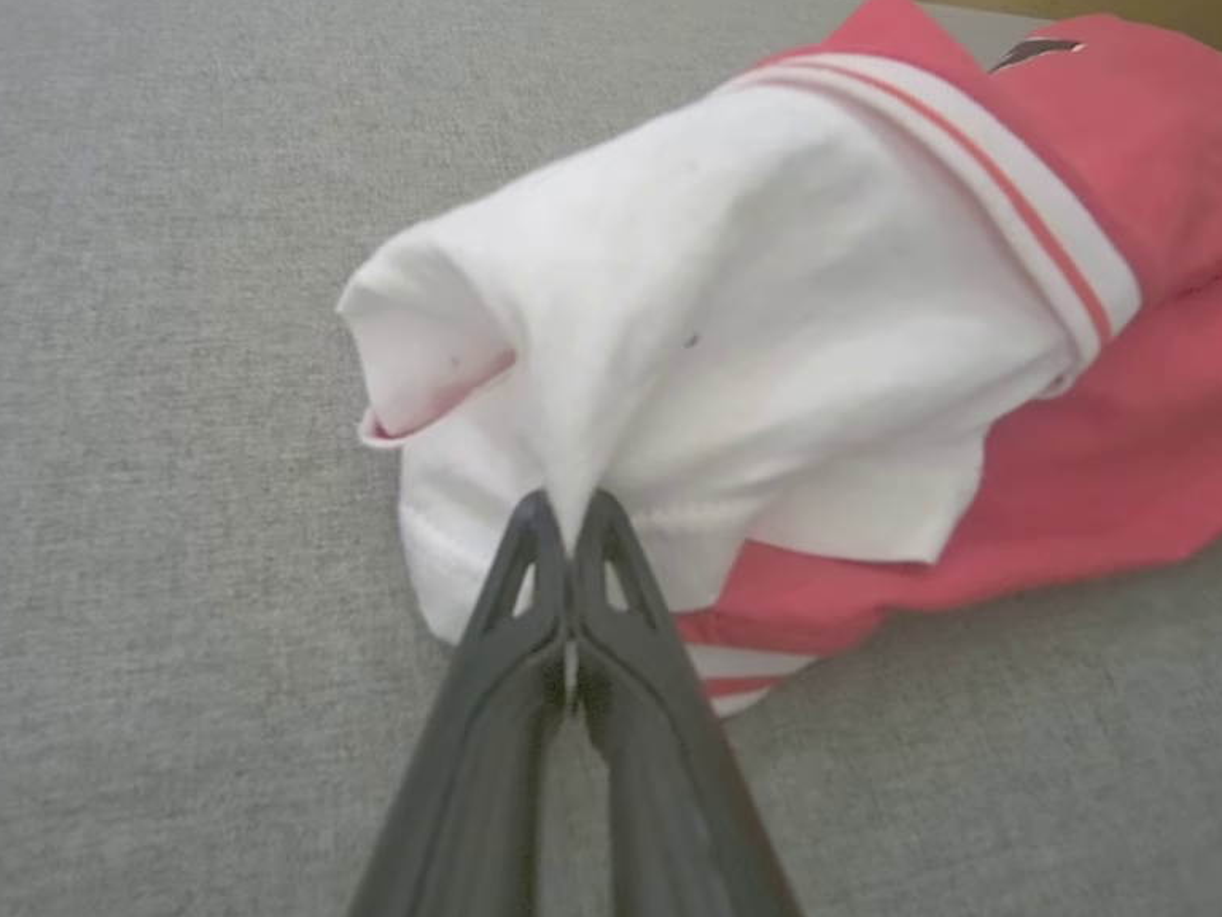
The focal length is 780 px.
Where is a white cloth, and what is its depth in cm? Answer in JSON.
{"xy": [726, 327], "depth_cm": 10.9}
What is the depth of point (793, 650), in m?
0.126
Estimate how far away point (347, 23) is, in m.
0.246
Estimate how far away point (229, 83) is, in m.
0.210
